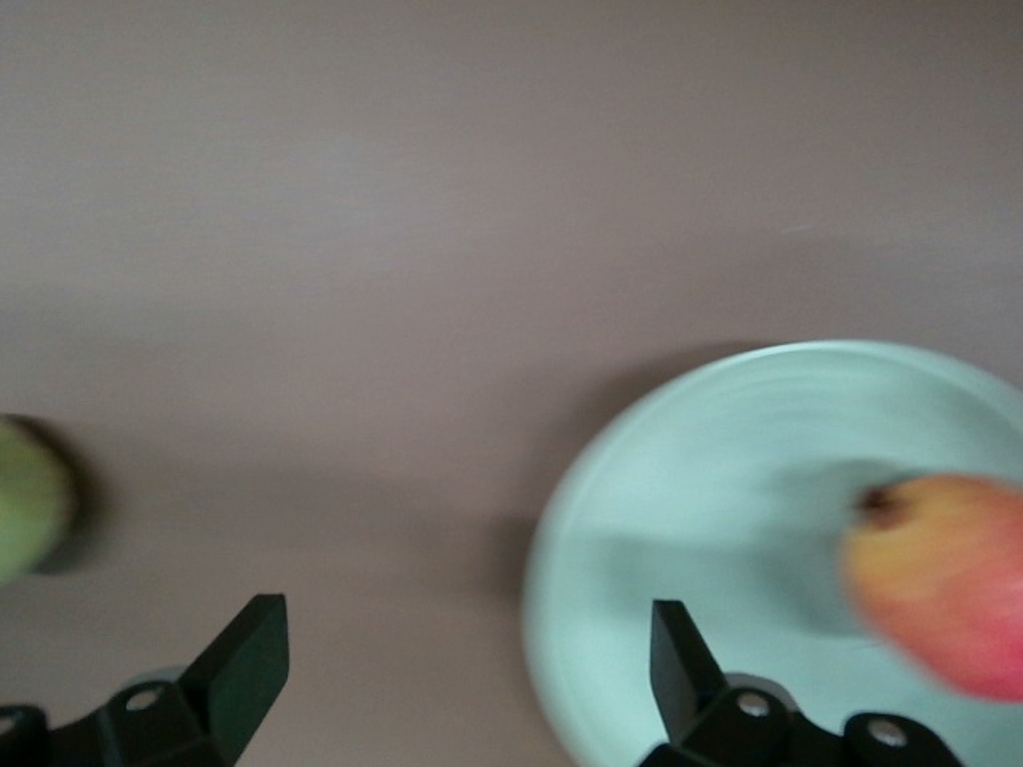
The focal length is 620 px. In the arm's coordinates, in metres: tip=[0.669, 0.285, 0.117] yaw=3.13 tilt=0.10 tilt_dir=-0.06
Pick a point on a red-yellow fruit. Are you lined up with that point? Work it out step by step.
Red-yellow fruit: pixel (932, 552)
Where the gripper would land: (515, 492)
Offset right in the image ≈ 0.150 m
Offset up in the image ≈ -0.004 m
Image right, in the arm's axes = (cos(yaw), sin(yaw)) = (cos(3.13), sin(3.13)) = (-1.000, 0.012)
Image up, in the arm's axes = (-sin(yaw), cos(yaw)) = (-0.012, -1.000)
Move = offset right · image right + offset up · image up = 0.150 · (-1.000, 0.012) + (-0.004) · (-0.012, -1.000) = (-0.150, 0.006) m
Target = tip + move = (0.669, 0.285) + (-0.150, 0.006) = (0.519, 0.291) m
Length of the move = √((-0.150)² + 0.006²) = 0.150 m
Lined up (within 0.02 m)? 0.150 ≥ 0.02, so no
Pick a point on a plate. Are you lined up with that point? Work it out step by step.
Plate: pixel (708, 502)
Where the gripper would land: (515, 492)
Offset right in the image ≈ 0.083 m
Offset up in the image ≈ -0.001 m
Image right, in the arm's axes = (cos(yaw), sin(yaw)) = (cos(3.13), sin(3.13)) = (-1.000, 0.012)
Image up, in the arm's axes = (-sin(yaw), cos(yaw)) = (-0.012, -1.000)
Move = offset right · image right + offset up · image up = 0.083 · (-1.000, 0.012) + (-0.001) · (-0.012, -1.000) = (-0.083, 0.002) m
Target = tip + move = (0.669, 0.285) + (-0.083, 0.002) = (0.586, 0.287) m
Length of the move = √((-0.083)² + 0.002²) = 0.083 m
Lined up (within 0.02 m)? 0.083 ≥ 0.02, so no
